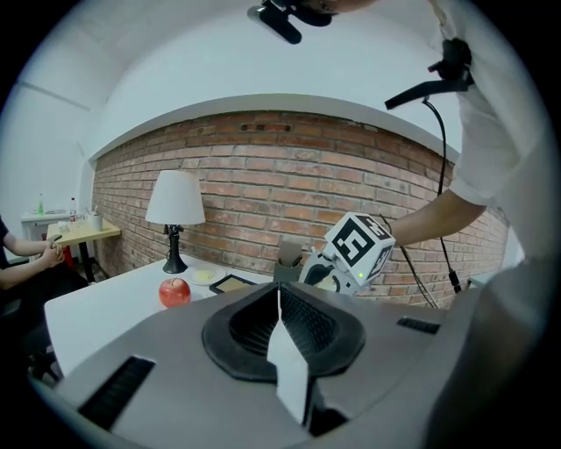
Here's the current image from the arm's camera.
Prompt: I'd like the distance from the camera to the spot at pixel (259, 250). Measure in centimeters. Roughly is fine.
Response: 52 centimeters

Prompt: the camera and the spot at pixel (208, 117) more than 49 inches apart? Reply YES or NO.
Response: NO

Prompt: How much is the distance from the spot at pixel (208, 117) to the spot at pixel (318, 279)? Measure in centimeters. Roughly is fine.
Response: 81 centimeters

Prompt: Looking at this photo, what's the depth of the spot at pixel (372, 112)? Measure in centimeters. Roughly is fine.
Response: 33 centimeters

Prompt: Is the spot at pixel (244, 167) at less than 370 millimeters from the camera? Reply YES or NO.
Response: NO

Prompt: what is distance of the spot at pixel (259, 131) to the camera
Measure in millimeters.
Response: 492 millimeters

